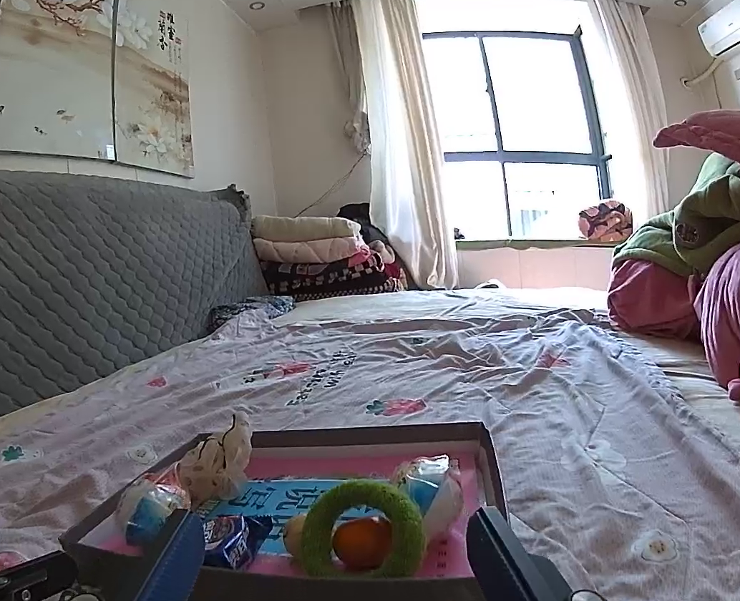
### How much distance separates the camera from the spot at x=440, y=33? A rough figure will do. Reply in plain English.
From where the picture was taken, the spot at x=440, y=33 is about 340 cm away.

### Range to the spot at x=614, y=532? A rough figure will do. Reply in plain English.
The photo places the spot at x=614, y=532 at a depth of 24 cm.

### How far is the spot at x=614, y=532 away from the spot at x=517, y=48? A rough figure will do. Reply in plain English.
A string stretched from the spot at x=614, y=532 to the spot at x=517, y=48 would measure 412 cm.

### The spot at x=591, y=247 — depth? A rough figure will do. Reply in plain English.
The depth of the spot at x=591, y=247 is 281 cm.

### nearer the camera? the spot at x=322, y=39 or the spot at x=517, y=48
Reply in plain English.
Between the spot at x=322, y=39 and the spot at x=517, y=48, the one closer to the camera is the spot at x=322, y=39.

### Give an estimate of the distance between the spot at x=322, y=39 and the spot at x=591, y=247. A rough figure will do. Reply in plain English.
The spot at x=322, y=39 and the spot at x=591, y=247 sit about 242 cm from each other.

